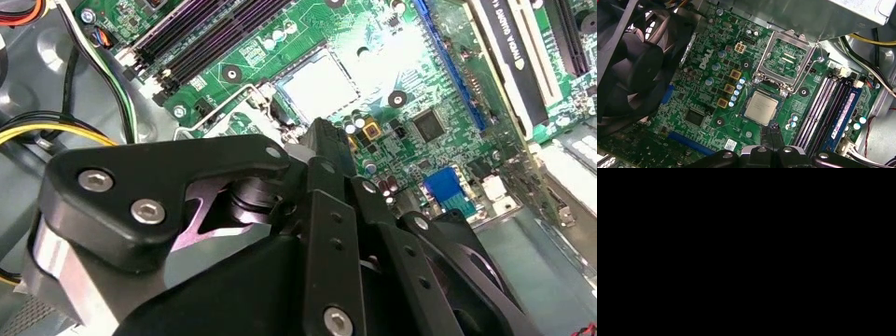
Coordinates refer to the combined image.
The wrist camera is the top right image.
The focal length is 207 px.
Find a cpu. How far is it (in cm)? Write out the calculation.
Location: (761, 107)
Edge pixels: (748, 102), (774, 115)
Apparent span = √((774 - 748)² + (115 - 102)²) = 29 px
Actual span ≈ 3.4 cm
Distance from the camera = focal length × actual span / apparent span = 207 × 3.4 / 29 = 24.3 cm
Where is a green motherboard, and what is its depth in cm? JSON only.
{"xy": [709, 83], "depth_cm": 23.9}
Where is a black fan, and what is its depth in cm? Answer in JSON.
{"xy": [628, 67], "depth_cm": 13.5}
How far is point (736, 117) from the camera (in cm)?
24.6
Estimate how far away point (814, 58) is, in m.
0.243
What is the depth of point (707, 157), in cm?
9.7
